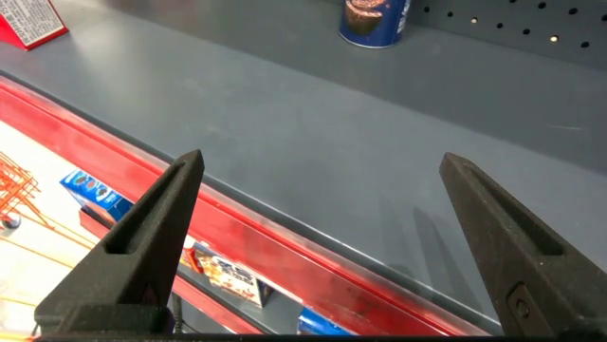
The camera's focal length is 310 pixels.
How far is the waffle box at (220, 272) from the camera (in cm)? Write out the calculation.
Real size ≈ 13.5 cm
Endpoints: (195, 258), (267, 298)
Size in the image = √((267 − 195)² + (298 − 258)²) = 82 px
Depth = focal length × real size / size in the image = 310 × 13.5 / 82 = 51.0 cm
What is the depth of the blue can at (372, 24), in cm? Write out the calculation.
Real size ≈ 6.3 cm
Endpoints: (341, 24), (404, 24)
Size in the image = 404 − 341 = 63 px
Depth = focal length × real size / size in the image = 310 × 6.3 / 63 = 31.0 cm
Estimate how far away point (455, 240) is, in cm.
19.9
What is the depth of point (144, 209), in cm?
9.0
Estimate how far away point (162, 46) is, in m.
0.307
